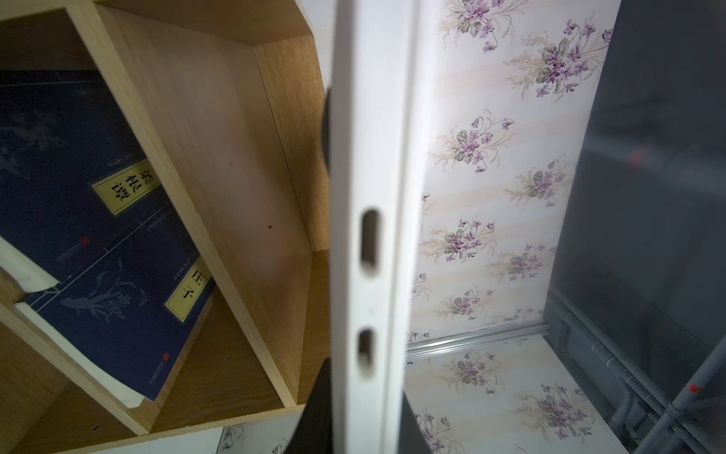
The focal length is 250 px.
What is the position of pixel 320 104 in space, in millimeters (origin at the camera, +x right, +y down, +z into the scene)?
(-54, -157, 358)

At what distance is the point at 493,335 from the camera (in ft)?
2.570

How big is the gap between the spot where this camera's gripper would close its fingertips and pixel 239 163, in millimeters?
188

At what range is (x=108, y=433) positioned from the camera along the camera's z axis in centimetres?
26.1

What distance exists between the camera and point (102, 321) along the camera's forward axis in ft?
0.724

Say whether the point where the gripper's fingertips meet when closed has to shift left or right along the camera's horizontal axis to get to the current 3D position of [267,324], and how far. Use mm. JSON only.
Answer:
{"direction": "left", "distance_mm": 78}

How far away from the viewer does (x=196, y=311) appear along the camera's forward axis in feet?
1.054

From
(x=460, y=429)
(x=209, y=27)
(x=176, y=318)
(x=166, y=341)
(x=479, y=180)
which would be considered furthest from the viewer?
(x=460, y=429)

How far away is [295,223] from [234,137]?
16.9 cm

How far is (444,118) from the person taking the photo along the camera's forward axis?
20.05 inches

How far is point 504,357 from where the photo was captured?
0.752m

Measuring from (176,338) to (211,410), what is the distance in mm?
82

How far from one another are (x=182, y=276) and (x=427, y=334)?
0.687 m

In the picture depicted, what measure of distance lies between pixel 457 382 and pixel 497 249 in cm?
37.0

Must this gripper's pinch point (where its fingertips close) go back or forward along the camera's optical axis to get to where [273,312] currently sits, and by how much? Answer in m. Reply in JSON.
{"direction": "forward", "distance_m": 0.142}

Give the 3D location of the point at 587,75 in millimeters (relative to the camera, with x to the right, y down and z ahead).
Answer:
(443, -268, 492)

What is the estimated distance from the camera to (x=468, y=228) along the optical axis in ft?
2.072

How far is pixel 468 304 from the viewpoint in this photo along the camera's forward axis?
0.748 meters

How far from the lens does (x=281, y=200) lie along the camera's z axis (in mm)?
325

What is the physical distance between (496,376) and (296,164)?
75.9 centimetres

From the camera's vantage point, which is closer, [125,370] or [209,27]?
[209,27]

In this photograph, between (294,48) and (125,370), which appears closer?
(125,370)

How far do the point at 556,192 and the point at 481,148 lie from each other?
0.233 meters

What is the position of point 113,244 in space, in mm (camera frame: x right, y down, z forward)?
(-231, 18, 238)

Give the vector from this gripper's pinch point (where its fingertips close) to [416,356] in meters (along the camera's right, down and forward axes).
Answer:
(0.176, 0.332, 0.686)

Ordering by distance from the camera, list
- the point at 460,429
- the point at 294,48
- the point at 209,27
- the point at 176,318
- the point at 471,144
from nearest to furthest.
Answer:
the point at 209,27 < the point at 176,318 < the point at 294,48 < the point at 471,144 < the point at 460,429

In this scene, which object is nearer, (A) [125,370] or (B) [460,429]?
(A) [125,370]
